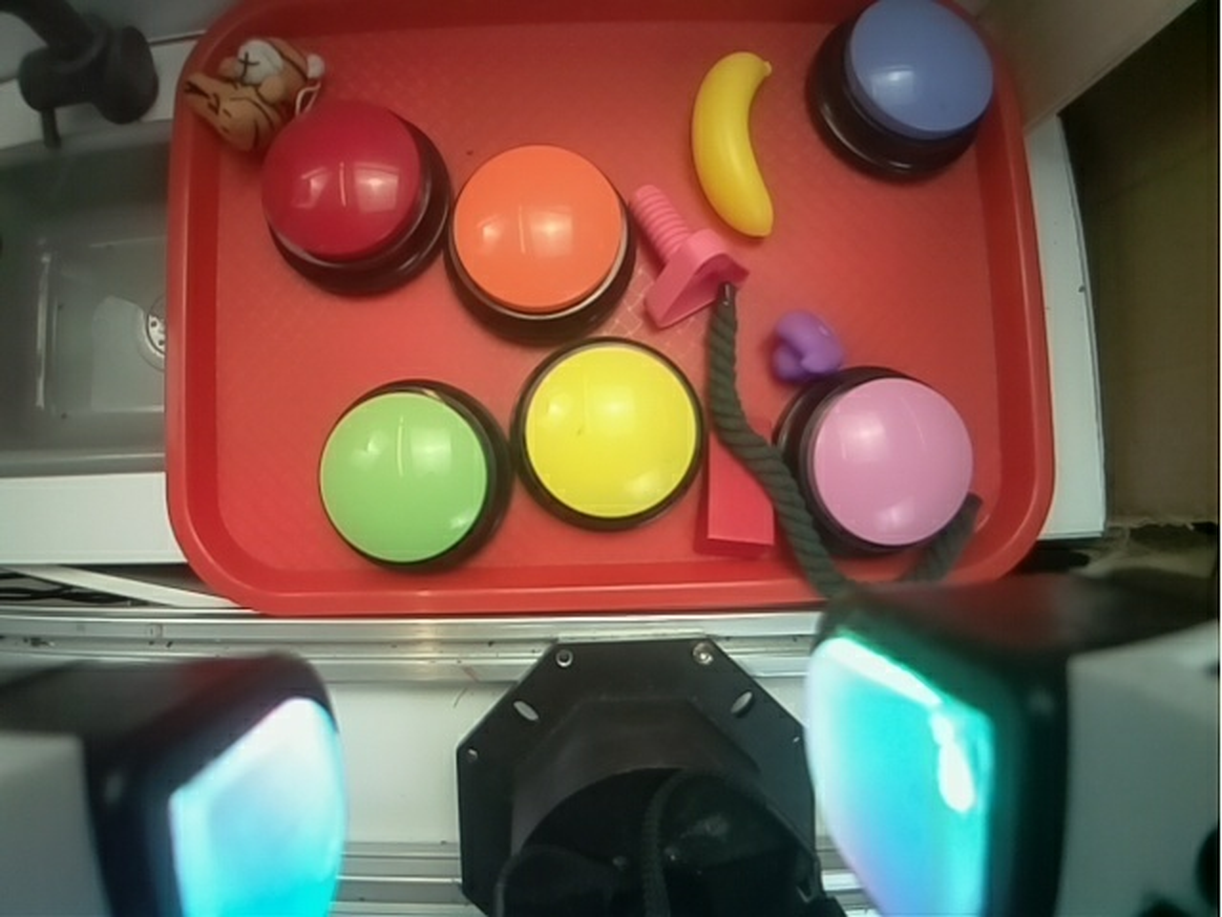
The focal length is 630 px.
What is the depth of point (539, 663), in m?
0.28
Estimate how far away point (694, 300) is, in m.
0.28
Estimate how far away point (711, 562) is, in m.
0.29
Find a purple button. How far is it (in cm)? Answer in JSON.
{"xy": [892, 463], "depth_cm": 26.1}
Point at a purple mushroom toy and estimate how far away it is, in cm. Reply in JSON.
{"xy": [804, 344], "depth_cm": 26.8}
